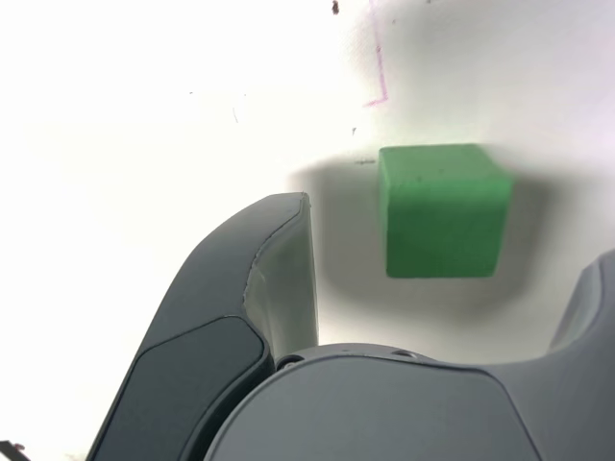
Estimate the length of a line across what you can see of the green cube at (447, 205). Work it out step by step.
True size ≈ 5.4 cm
Edge pixels: (446, 144), (449, 278)
Size in the image = √((449 − 446)² + (278 − 144)²) = 134 px
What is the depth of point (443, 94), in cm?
14.6
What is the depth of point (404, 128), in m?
0.154
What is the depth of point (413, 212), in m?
0.128
